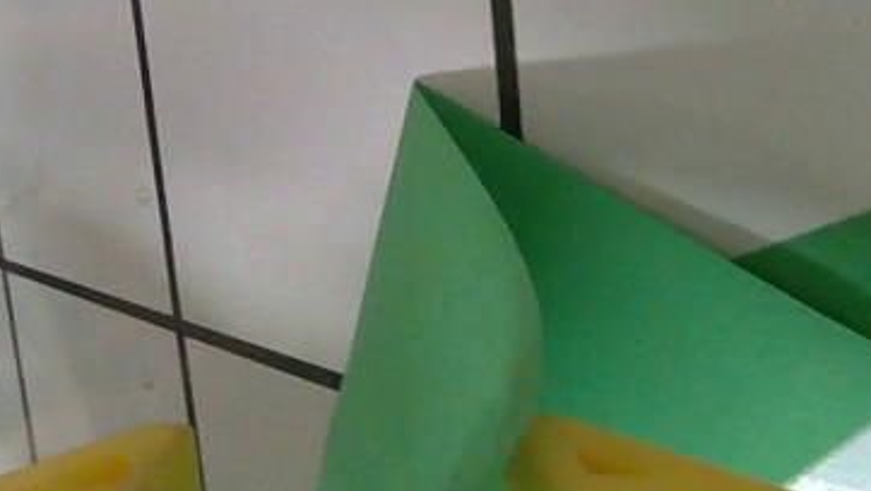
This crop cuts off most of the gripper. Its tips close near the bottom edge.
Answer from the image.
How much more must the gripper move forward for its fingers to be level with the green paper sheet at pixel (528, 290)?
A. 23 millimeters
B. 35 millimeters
B
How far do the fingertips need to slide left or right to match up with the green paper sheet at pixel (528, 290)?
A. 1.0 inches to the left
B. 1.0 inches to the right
B
